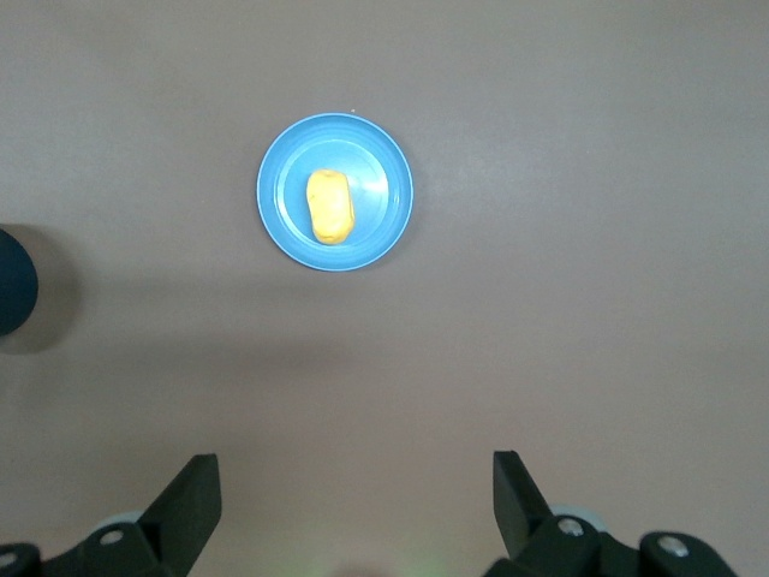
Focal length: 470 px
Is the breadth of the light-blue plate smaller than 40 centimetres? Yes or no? Yes.
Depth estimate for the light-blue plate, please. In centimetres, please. Approx. 59.4 centimetres.
